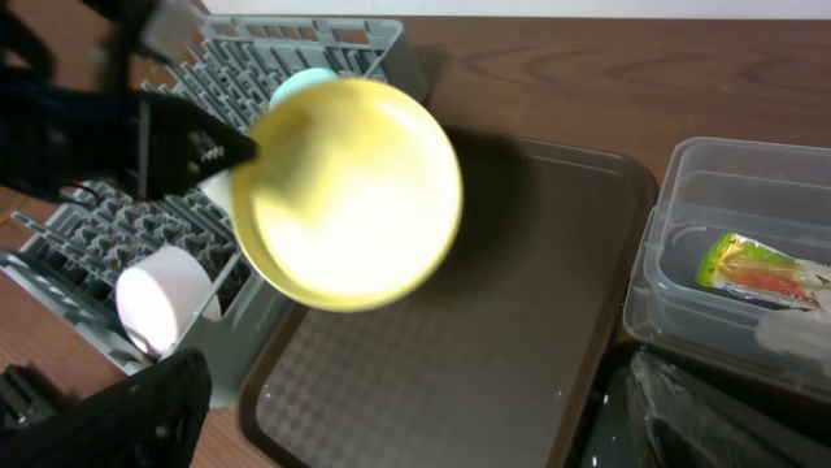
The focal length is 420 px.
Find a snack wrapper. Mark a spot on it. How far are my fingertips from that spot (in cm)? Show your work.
Where the fingertips would meet: at (410, 387), depth ≈ 9.5 cm
Snack wrapper: at (745, 268), depth ≈ 32.5 cm
Ahead = object depth - fingertip depth = 32.5 - 9.5 = 23.0 cm
Right of the fingertips ≈ 26.0 cm
Down from the fingertips ≈ -0.7 cm
Total distance = √(ahead² + right² + down²) = √(23.0² + 26.0² + (-0.7)²) = 34.7 cm
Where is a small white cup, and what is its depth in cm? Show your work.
Pixel: (162, 286)
Edge pixels: (125, 328), (198, 263)
Span in pixels = √((198 - 125)² + (328 - 263)²) = 98 px
Real span ≈ 9.6 cm
Depth = focal length · real span / span in pixels = 420 · 9.6 / 98 = 41.1 cm
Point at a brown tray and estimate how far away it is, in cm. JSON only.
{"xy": [439, 381], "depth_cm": 37.6}
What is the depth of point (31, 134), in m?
0.224
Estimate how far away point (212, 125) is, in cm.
29.5
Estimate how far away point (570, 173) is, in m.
0.448
